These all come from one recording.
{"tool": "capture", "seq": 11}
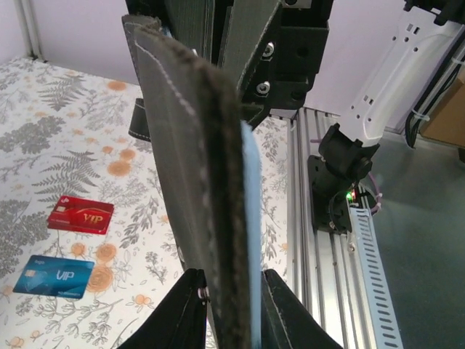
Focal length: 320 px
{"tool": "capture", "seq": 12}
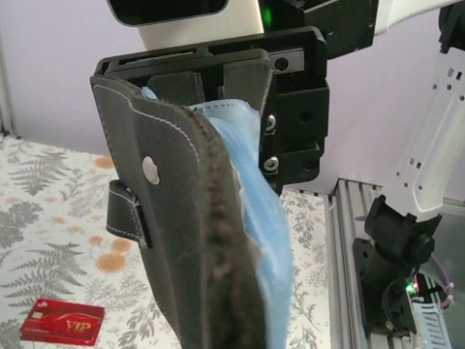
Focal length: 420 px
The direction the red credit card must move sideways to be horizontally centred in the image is right.
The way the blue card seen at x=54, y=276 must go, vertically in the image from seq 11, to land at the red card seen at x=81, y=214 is up.
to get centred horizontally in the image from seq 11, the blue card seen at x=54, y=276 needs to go right.
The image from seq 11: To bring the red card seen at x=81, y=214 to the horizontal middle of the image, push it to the right.
